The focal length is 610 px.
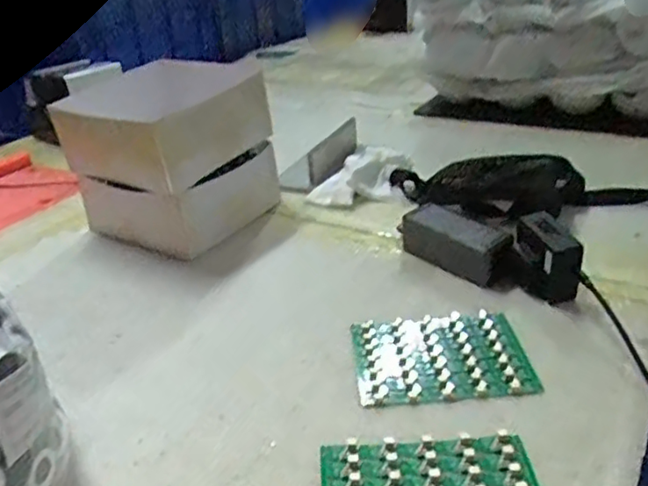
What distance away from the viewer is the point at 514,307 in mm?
630

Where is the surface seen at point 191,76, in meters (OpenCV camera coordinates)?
(-0.211, -0.265, 0.965)

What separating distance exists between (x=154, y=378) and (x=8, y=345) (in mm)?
204

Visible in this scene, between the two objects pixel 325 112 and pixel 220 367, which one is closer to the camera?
pixel 220 367

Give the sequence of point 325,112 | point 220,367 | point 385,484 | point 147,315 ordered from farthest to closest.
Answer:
point 325,112, point 147,315, point 220,367, point 385,484

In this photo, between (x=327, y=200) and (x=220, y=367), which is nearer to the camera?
(x=220, y=367)

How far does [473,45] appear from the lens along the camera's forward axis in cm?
101.0

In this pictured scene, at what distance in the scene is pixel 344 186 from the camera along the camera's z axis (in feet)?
2.800

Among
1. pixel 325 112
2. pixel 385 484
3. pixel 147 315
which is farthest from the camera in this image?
pixel 325 112

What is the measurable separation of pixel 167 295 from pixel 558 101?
0.846 meters

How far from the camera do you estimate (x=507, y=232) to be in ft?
2.185

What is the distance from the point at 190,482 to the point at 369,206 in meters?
0.488

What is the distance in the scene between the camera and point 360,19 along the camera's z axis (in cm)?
182.0

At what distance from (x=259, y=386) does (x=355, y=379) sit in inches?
3.66

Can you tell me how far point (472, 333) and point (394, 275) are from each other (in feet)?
0.441

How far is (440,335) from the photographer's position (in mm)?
597

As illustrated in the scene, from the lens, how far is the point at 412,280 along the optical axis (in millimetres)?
706

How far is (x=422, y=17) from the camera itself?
3.639 ft

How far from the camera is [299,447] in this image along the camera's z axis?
0.493 metres

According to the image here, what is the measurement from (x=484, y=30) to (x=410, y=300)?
535 millimetres

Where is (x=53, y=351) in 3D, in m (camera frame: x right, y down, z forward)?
(-0.272, 0.109, 0.607)

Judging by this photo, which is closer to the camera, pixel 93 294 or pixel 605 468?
pixel 605 468

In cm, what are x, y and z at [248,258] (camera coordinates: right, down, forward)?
(-9.3, 1.9, 74.3)
